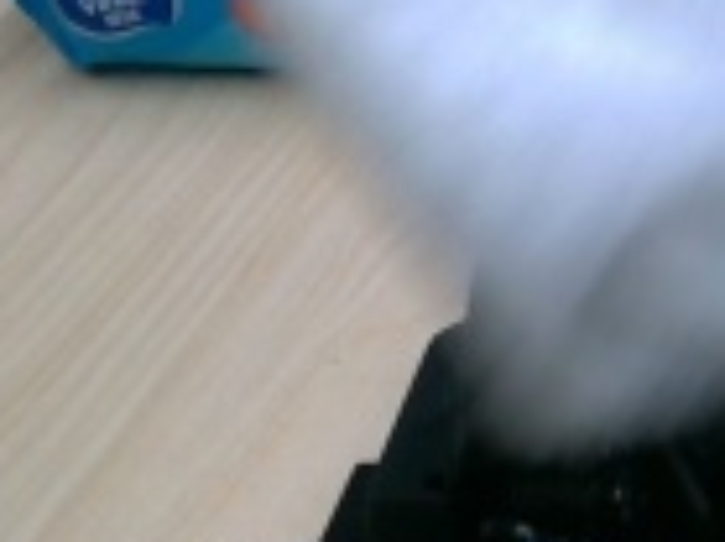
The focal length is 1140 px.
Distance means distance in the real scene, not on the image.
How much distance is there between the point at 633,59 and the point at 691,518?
0.031 m

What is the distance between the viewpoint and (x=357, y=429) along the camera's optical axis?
24.2 cm

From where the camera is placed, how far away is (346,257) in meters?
0.276

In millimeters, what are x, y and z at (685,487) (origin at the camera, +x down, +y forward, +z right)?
(14, 70, 21)

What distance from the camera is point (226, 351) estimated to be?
10.45 inches

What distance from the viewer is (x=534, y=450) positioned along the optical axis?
0.253 ft

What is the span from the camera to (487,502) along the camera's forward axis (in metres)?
0.075

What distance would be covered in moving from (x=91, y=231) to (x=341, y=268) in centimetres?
6.7

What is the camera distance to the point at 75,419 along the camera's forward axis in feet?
0.859

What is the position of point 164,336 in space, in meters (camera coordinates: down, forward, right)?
(0.015, 0.272, -0.043)

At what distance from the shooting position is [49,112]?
1.116 feet

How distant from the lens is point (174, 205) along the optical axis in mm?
302

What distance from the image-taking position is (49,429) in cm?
26.2

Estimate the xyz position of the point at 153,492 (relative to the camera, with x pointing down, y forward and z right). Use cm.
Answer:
(4.5, 24.4, -4.1)
